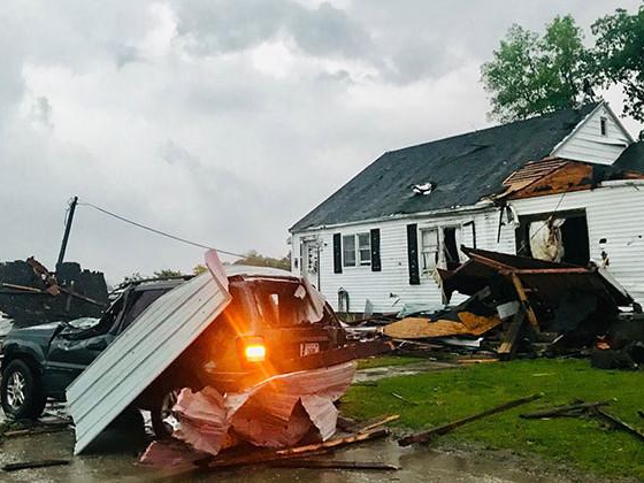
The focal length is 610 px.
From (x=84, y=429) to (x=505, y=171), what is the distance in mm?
17981

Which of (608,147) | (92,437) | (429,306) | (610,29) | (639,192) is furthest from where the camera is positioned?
(610,29)

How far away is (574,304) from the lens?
540 inches

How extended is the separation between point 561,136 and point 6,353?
19605 mm

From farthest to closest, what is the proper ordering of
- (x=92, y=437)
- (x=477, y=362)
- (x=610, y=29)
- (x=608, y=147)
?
(x=610, y=29)
(x=608, y=147)
(x=477, y=362)
(x=92, y=437)

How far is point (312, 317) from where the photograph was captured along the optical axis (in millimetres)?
7091

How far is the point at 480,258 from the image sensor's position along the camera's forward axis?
14.5 meters

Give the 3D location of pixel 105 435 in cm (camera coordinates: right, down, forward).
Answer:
(-259, 232, 716)

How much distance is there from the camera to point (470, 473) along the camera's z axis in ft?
17.6

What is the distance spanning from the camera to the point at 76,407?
6.49 metres

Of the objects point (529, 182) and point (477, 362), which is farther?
point (529, 182)

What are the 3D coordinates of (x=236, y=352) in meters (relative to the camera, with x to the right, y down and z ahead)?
(-0.86, 1.11, 6.05)

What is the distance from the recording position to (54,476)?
5.38m

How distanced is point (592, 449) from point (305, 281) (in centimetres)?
343

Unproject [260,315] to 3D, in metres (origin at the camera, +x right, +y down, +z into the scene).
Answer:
(-0.65, 0.78, 6.39)

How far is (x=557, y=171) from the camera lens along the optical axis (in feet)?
57.6

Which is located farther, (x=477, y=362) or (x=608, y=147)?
(x=608, y=147)

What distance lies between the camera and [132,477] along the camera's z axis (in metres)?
5.36

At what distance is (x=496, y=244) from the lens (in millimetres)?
19286

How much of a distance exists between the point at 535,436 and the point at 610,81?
38.1 metres

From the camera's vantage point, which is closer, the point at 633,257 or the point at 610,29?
the point at 633,257

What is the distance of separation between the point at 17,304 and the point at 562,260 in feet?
67.3

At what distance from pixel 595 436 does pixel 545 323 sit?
812cm
